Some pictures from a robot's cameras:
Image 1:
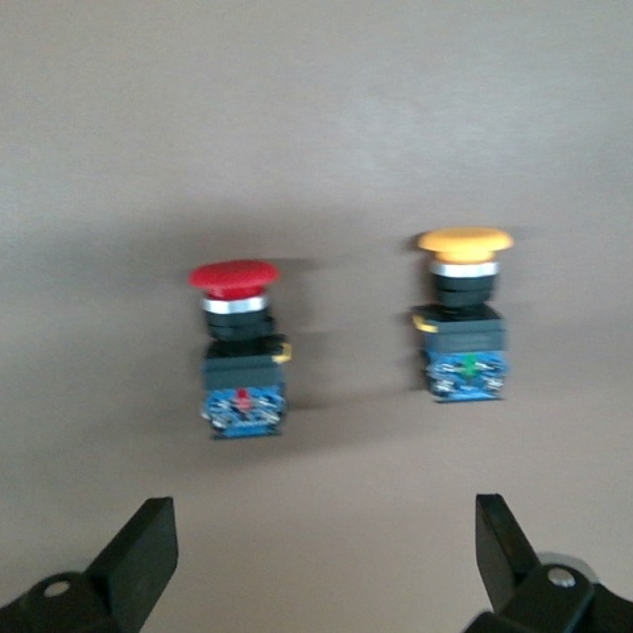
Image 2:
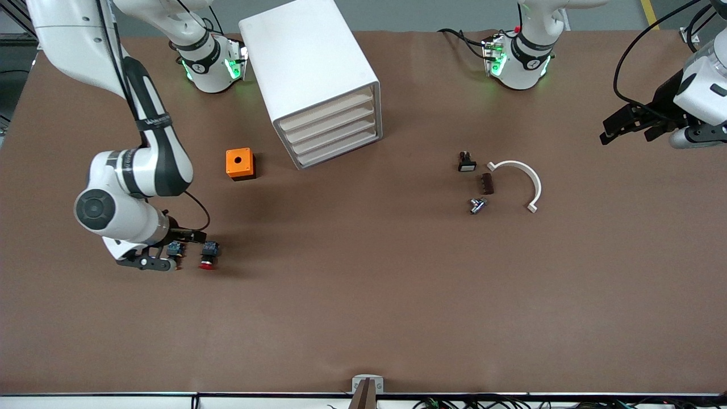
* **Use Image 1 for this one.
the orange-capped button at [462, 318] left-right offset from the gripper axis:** 58 millimeters right.
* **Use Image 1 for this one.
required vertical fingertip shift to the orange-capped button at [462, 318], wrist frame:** 52 millimeters up.
